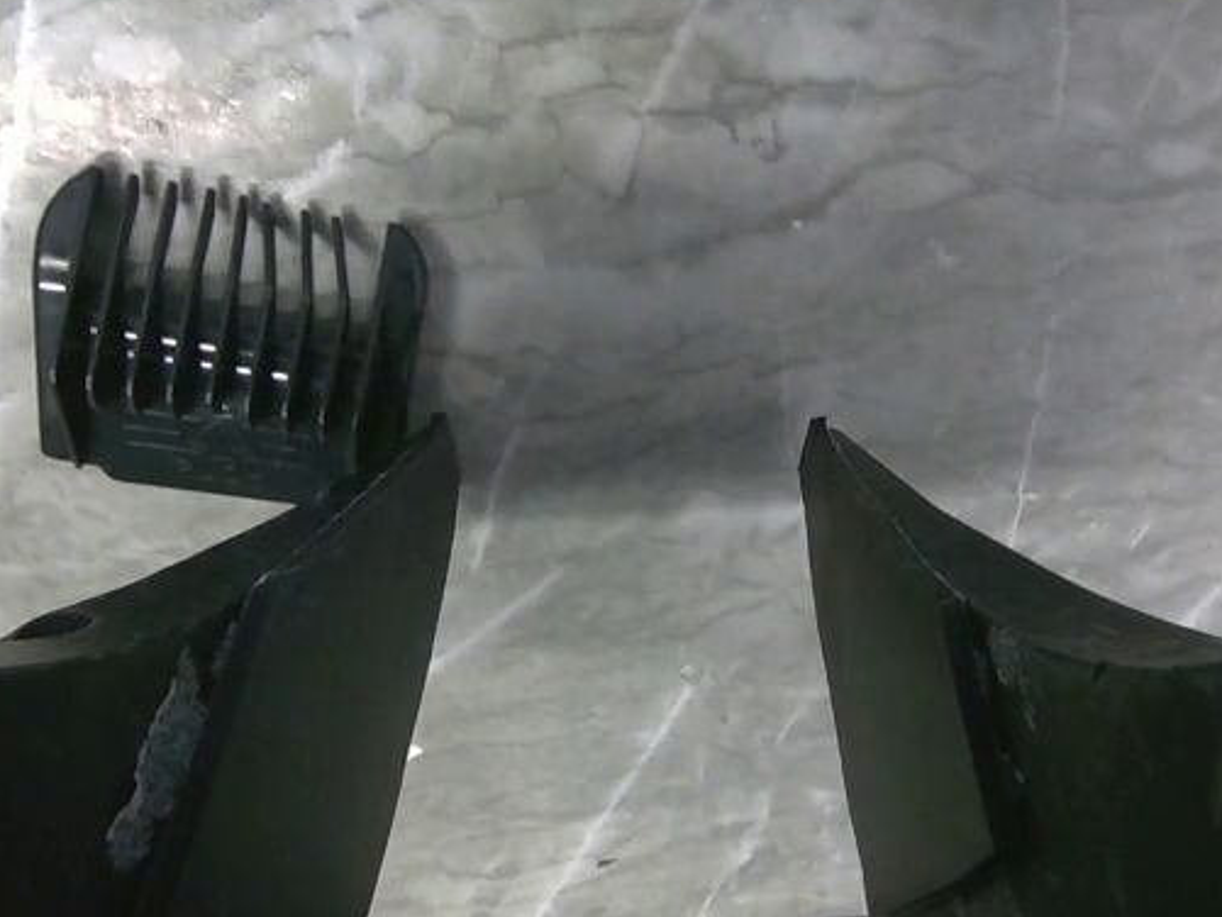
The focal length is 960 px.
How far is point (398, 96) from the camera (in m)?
0.12
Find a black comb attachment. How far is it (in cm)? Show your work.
Pixel: (206, 371)
Endpoints: (34, 309), (413, 364)
Size in the image = √((413 − 34)² + (364 − 309)²) = 383 px
True size ≈ 5.0 cm
Depth = focal length × true size / size in the image = 960 × 5.0 / 383 = 12.5 cm
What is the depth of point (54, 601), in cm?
15.8
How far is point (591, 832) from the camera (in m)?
0.20
